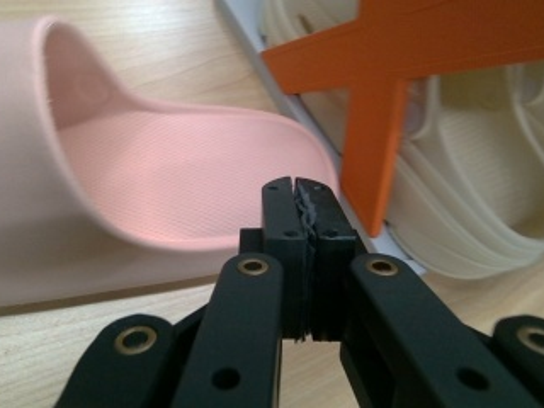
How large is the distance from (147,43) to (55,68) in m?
0.103

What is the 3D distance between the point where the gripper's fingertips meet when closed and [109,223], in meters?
0.066

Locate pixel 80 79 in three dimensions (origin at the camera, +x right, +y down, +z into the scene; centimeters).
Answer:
(-8.4, -5.5, 15.9)

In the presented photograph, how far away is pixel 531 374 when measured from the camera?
53mm

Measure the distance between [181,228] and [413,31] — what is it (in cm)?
13.1

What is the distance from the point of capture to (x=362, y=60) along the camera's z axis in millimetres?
181

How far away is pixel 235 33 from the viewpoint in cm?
26.8

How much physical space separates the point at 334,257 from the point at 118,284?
0.114m

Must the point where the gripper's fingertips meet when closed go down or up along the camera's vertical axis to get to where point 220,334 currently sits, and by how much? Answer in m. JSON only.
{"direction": "down", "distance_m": 0.018}

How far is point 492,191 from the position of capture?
0.731 ft

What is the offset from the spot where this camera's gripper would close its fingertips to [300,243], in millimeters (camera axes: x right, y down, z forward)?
(1, 7, -31)

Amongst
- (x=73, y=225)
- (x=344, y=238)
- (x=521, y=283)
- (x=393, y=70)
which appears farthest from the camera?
(x=521, y=283)

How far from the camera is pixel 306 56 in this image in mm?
214

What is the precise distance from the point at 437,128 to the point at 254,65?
134 mm

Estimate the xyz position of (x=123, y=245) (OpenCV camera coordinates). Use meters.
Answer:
(-0.058, 0.016, 0.141)

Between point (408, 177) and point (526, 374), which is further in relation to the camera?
point (408, 177)

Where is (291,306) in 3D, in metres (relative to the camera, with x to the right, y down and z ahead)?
(0.004, 0.023, 0.083)

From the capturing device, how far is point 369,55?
17.7 centimetres

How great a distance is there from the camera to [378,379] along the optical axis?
0.070m

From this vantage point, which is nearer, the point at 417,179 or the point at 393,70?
the point at 393,70

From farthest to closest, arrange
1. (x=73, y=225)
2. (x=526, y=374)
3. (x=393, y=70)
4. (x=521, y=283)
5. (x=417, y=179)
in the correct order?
(x=521, y=283) → (x=417, y=179) → (x=393, y=70) → (x=73, y=225) → (x=526, y=374)

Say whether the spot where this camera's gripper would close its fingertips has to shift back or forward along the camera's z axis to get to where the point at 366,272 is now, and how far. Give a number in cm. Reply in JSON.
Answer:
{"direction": "back", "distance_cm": 3.9}

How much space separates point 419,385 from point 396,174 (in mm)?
166

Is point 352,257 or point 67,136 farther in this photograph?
point 67,136

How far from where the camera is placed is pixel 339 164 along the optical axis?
234 millimetres

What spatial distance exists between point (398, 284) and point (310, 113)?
188 millimetres

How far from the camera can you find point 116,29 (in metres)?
0.236
